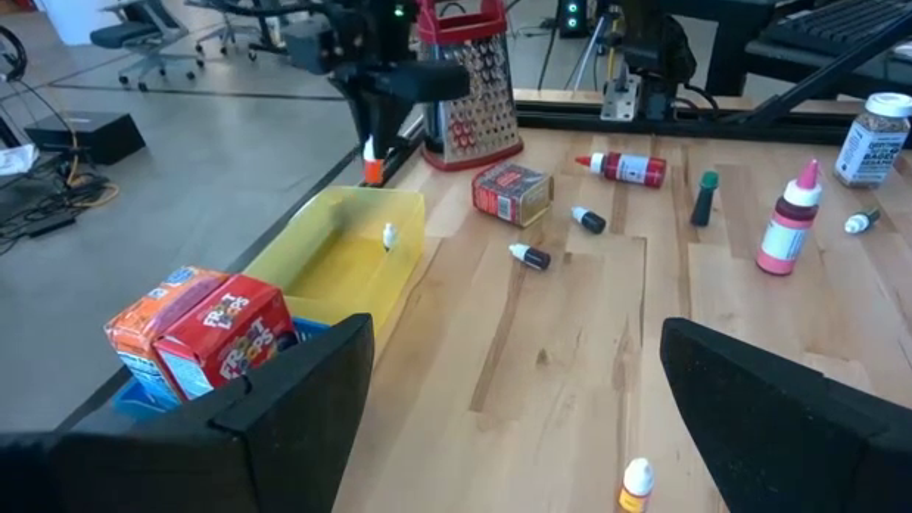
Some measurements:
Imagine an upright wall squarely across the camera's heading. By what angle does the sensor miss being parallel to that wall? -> 43 degrees
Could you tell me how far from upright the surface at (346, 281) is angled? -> 90 degrees
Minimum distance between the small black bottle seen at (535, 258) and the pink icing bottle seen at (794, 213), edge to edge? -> 7 inches
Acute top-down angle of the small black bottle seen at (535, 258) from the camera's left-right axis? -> 39 degrees
